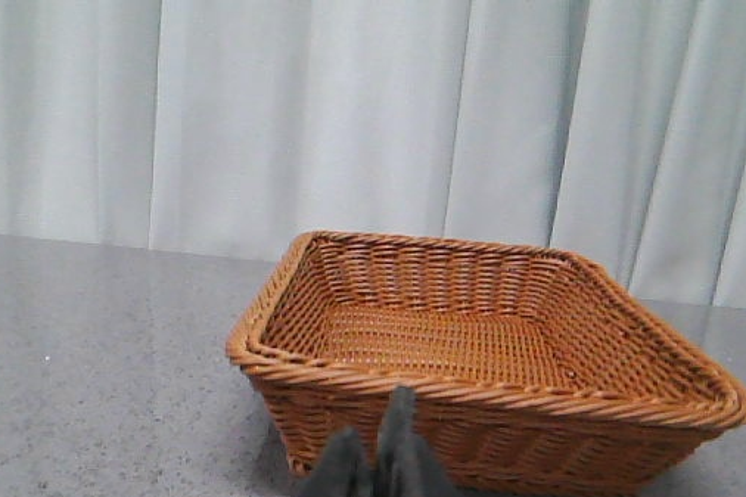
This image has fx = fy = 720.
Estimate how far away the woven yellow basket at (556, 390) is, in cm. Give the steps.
Real span ~ 23.8 cm
Edge pixels: (227, 344), (743, 388)
Apparent span = sqrt((743 - 227)**2 + (388 - 344)**2) = 518 px
Depth = focal length * real span / apparent span = 720 * 23.8 / 518 = 33.1 cm
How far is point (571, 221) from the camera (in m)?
0.771
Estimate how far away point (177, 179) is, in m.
0.767
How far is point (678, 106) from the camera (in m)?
0.740
